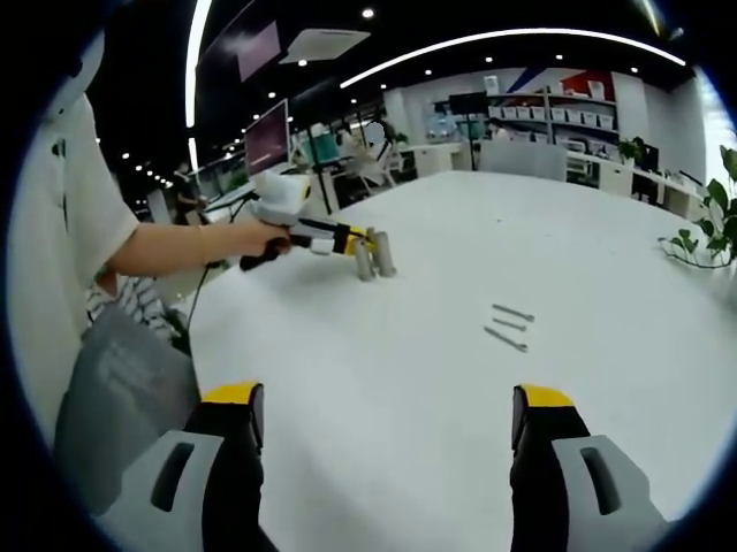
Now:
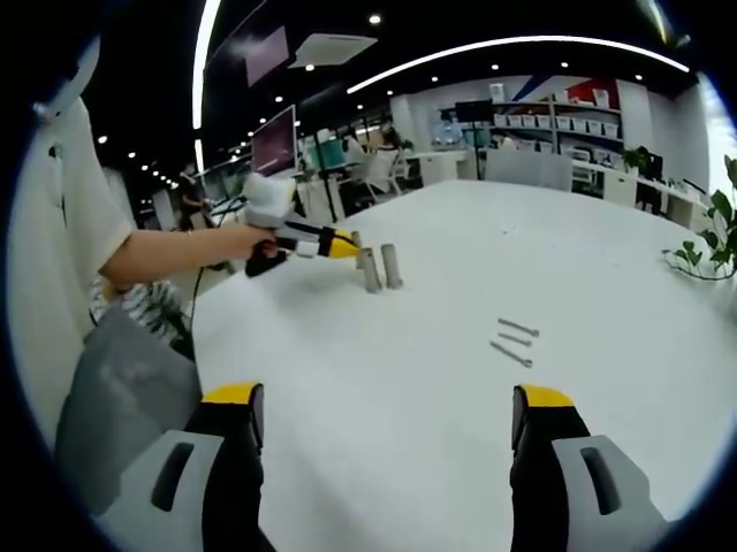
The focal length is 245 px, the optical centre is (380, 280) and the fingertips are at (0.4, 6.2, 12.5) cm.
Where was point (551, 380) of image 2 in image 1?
[548, 373]
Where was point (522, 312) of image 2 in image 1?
[516, 298]
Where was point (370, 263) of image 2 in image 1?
[363, 252]
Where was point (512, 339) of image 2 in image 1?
[506, 325]
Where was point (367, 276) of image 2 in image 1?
[360, 264]
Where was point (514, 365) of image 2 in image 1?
[508, 350]
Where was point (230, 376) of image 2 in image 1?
[229, 373]
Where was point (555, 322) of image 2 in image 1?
[549, 310]
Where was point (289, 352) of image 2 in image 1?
[287, 344]
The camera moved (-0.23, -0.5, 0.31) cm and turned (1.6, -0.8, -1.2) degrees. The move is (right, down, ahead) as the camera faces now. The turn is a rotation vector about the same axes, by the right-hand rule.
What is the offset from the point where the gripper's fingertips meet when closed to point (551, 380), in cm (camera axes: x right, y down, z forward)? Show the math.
In image 1: (548, 373)
Lens distortion: too large to triangulate
Depth ≈ 17.4 cm
Right of the camera ≈ 16.0 cm
Down from the camera ≈ 9.3 cm
From the fingertips = (right, down, depth) - fingertips = (16.0, 9.3, 17.4) - (0.4, 6.2, 12.5) = (15.6, 3.1, 4.9) cm
Would the fingertips close on that exact spot? no
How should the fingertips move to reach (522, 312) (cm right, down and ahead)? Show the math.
In image 1: (516, 298)
Lens distortion: too large to triangulate
Depth ≈ 26.1 cm
Right of the camera ≈ 17.3 cm
Down from the camera ≈ 3.8 cm
From the fingertips = (right, down, depth) - fingertips = (17.3, 3.8, 26.1) - (0.4, 6.2, 12.5) = (16.9, -2.4, 13.6) cm
Would the fingertips close on that exact spot? no
